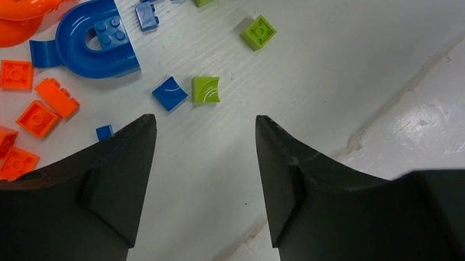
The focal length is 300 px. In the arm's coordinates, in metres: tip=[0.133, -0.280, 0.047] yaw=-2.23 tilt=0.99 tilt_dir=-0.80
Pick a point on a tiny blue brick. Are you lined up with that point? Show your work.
Tiny blue brick: at (169, 94)
Spot straight below the gripper: (197, 120)
Gap right in the image ≈ -0.018 m
Gap up in the image ≈ 0.017 m
Image right, in the arm's axes = (cos(yaw), sin(yaw)) = (cos(-2.23), sin(-2.23)) = (-0.612, -0.790)
Image up, in the arm's axes = (-sin(yaw), cos(yaw)) = (0.790, -0.612)
Move = gap right × image right + gap up × image up = -0.018 × (-0.612, -0.790) + 0.017 × (0.790, -0.612) = (0.024, 0.004) m
New position = tip + move = (0.133, -0.280) + (0.024, 0.004) = (0.157, -0.276) m
Length of the move = √(0.024² + 0.004²) = 0.024 m
Lined up (within 0.02 m)? 0.024 ≥ 0.02, so no
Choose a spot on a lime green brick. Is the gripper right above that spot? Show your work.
Lime green brick: at (259, 32)
Spot straight below the gripper: (197, 120)
Gap right in the image ≈ 0.039 m
Gap up in the image ≈ 0.057 m
Image right, in the arm's axes = (cos(yaw), sin(yaw)) = (cos(-2.23), sin(-2.23)) = (-0.612, -0.790)
Image up, in the arm's axes = (-sin(yaw), cos(yaw)) = (0.790, -0.612)
Move = gap right × image right + gap up × image up = 0.039 × (-0.612, -0.790) + 0.057 × (0.790, -0.612) = (0.021, -0.066) m
New position = tip + move = (0.133, -0.280) + (0.021, -0.066) = (0.154, -0.346) m
Length of the move = √(0.021² + (-0.066)²) = 0.069 m
Lined up (within 0.02 m)? 0.069 ≥ 0.02, so no
